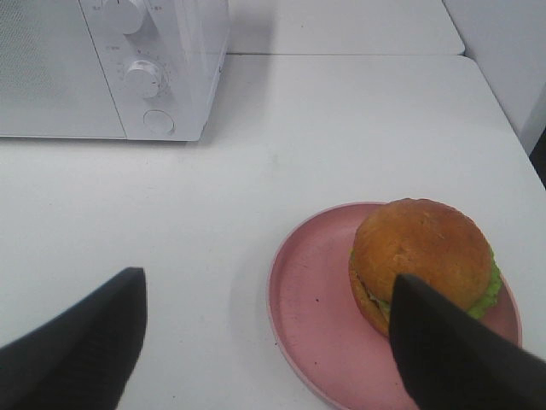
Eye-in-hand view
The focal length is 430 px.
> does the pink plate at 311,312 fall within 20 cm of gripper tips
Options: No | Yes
No
